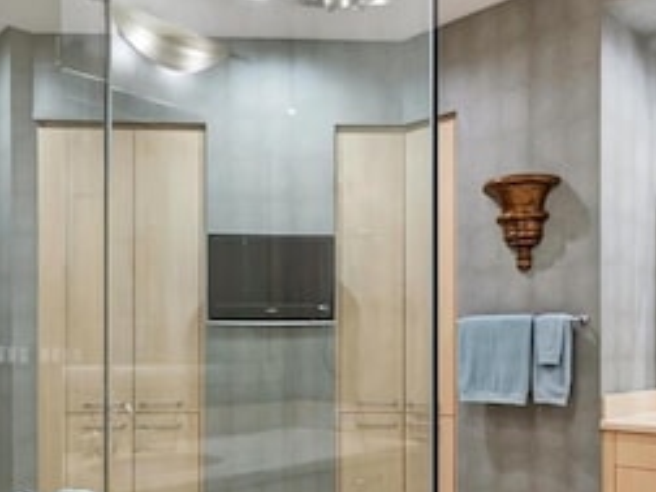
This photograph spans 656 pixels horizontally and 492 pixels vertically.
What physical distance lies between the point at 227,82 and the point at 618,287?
6.10 feet

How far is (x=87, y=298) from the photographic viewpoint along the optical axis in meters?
1.97

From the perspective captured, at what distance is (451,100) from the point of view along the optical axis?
3.53 m

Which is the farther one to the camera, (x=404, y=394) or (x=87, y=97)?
(x=87, y=97)

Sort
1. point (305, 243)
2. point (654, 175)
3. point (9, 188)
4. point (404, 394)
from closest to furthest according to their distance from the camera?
point (404, 394) → point (305, 243) → point (9, 188) → point (654, 175)

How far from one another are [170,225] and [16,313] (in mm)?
939

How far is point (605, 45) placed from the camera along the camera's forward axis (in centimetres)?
295

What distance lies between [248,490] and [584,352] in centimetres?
163

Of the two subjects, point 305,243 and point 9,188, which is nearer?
point 305,243

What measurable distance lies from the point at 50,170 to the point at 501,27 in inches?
80.6

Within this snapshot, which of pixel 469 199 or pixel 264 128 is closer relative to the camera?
pixel 264 128

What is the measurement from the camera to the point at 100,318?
6.08 feet

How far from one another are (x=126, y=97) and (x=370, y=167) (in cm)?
58

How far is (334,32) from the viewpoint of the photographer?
1713mm

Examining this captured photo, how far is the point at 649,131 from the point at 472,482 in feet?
5.71

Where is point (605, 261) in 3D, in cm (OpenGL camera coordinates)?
(111, -7, -283)

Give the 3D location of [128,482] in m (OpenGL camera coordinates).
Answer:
(-0.45, -0.54, -1.62)

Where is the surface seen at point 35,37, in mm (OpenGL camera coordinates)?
(-952, 660, -2613)

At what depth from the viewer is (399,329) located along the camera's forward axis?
1.44 meters

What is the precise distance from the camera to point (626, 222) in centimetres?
296

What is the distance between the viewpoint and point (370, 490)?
152 cm

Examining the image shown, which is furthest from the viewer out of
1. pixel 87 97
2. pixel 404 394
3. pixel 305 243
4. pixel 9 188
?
pixel 9 188

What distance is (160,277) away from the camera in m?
1.77
